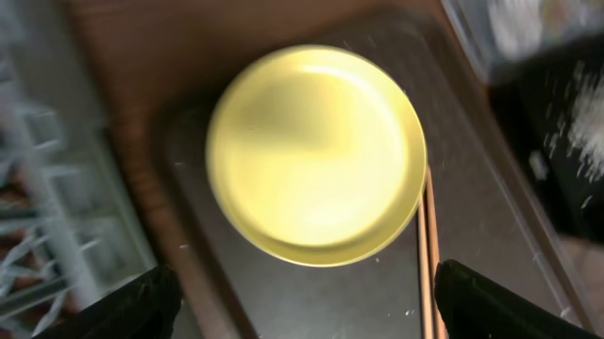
Question: Along the tool's pointing axis, how far past the tip is the yellow plate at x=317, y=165, in millimetres?
Answer: 177 millimeters

Question: Left of the end effector or right of it, where's the yellow plate?
Answer: right

